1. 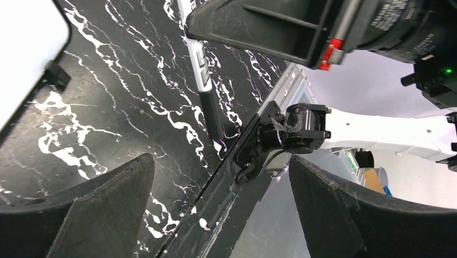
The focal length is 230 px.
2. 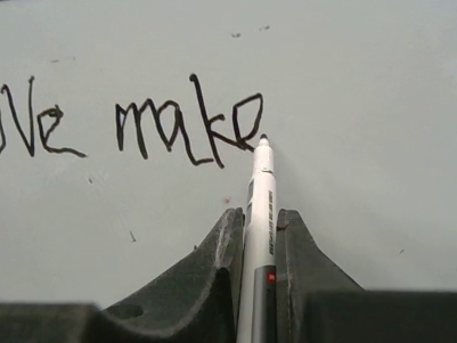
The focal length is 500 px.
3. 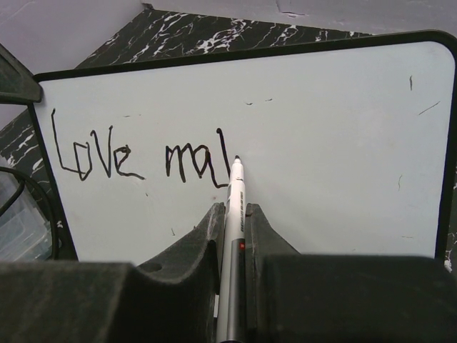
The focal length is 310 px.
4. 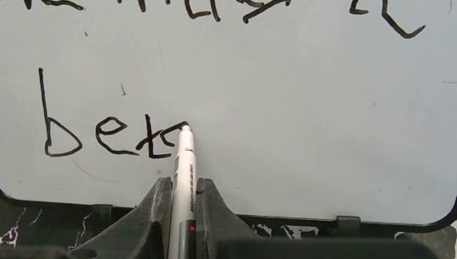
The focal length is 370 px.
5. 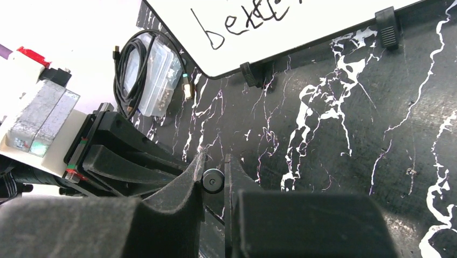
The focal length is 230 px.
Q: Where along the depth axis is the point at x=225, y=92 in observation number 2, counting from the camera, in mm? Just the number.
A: 218
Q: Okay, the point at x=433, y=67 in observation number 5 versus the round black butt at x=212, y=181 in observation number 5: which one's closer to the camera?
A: round black butt at x=212, y=181 in observation number 5
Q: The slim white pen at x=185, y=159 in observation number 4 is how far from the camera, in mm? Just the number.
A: 167
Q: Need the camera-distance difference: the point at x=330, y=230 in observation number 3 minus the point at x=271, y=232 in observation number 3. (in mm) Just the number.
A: 99
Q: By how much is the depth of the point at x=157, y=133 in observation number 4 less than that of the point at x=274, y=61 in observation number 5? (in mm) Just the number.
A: 93
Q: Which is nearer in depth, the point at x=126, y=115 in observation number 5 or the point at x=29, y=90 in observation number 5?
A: point at x=29, y=90 in observation number 5
